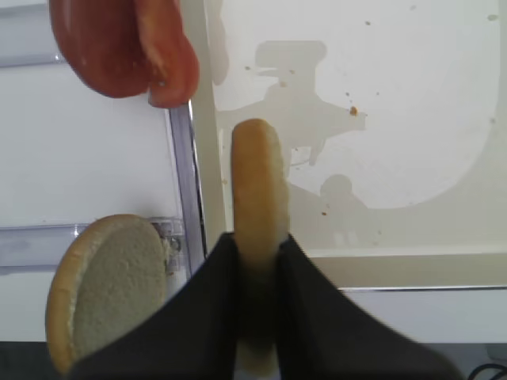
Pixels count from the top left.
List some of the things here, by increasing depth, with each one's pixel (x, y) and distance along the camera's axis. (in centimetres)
1. red tomato: [98, 39], 17.8 cm
2. red tomato: [172, 58], 18.4 cm
3. white tray: [388, 116], 22.8 cm

